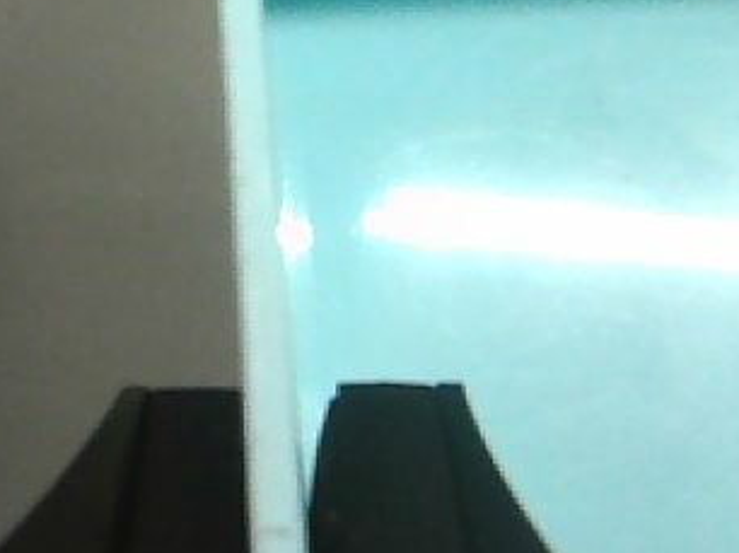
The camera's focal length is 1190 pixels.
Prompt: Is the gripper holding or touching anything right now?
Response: The pale upright edge of a light blue item sits between the two dark fingers, but it isn't clear whether they are gripping it.

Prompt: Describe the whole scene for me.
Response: A glossy light blue surface with a bright streak of reflected light fills the right side, and a pale upright edge separates it from a plain grey-brown area on the left. Two dark gripper fingers come in from the bottom, one on each side of that edge. The image is a bit blurry and nothing else is clearly visible.

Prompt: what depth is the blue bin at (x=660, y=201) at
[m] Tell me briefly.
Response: The z-distance from the camera to the blue bin at (x=660, y=201) is 0.223 metres.

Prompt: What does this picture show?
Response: Two dark gripper fingers on either side of the pale rim of a shiny light blue object, with a plain grey-brown area to the left.

